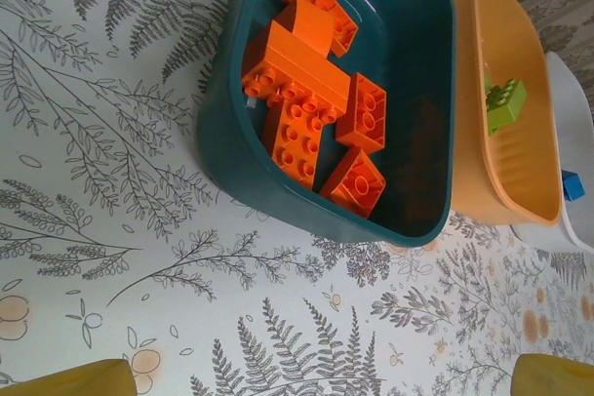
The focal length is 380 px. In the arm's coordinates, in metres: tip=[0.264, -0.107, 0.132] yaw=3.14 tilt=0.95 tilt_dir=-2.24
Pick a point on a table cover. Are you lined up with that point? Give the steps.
Table cover: at (293, 322)
Spot straight below the gripper: (160, 353)
Error right in the picture ~ 0.079 m
Error up in the picture ~ 0.015 m
Picture right, in the arm's axes = (cos(yaw), sin(yaw)) = (cos(3.14), sin(3.14)) = (-1.000, 0.002)
Picture up, in the arm's axes = (-sin(yaw), cos(yaw)) = (-0.002, -1.000)
Move = error right * picture right + error up * picture up = 0.079 * (-1.000, 0.002) + 0.015 * (-0.002, -1.000) = (-0.079, -0.015) m
Target = tip + move = (0.264, -0.107) + (-0.079, -0.015) = (0.185, -0.122) m
Distance to move = sqrt((-0.079)**2 + (-0.015)**2) = 0.080 m
Lined up (within 0.02 m)? 0.080 >= 0.02, so no
